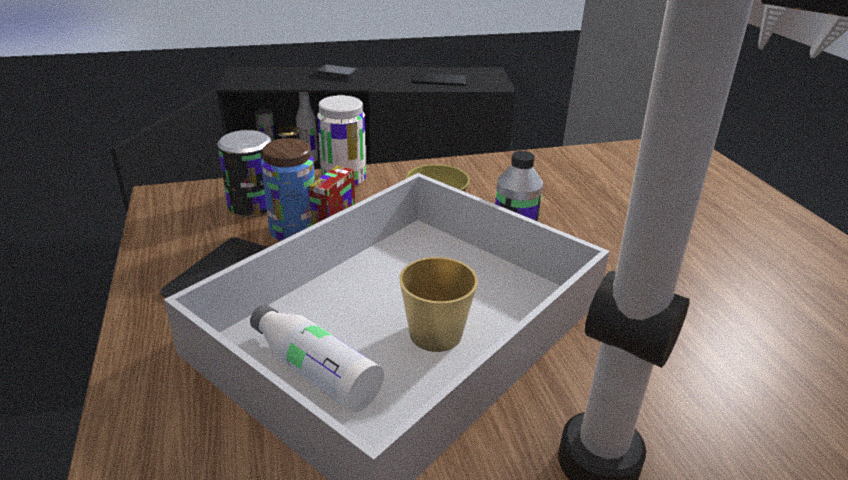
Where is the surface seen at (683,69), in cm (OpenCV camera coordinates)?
(14.4, -9.4, 35.4)

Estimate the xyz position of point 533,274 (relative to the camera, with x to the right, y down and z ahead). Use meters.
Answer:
(0.143, 0.045, 0.838)

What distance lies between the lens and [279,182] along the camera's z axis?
834mm

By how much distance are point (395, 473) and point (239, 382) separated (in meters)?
0.182

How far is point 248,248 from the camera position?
33.94 inches

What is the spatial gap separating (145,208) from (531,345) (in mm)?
625

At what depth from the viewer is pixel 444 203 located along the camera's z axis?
89.7cm

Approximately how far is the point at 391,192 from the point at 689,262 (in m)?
0.420

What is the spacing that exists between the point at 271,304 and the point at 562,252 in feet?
1.188

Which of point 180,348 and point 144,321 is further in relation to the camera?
point 144,321

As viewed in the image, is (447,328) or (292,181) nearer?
(447,328)

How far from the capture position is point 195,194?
39.43 inches

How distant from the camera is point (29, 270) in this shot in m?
2.400

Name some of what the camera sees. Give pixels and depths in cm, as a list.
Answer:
- jar (287,186): 83.7 cm

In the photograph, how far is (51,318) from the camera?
2171 millimetres

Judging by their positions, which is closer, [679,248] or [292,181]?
[679,248]

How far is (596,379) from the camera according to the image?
527 mm

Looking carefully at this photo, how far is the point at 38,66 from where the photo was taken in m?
4.401
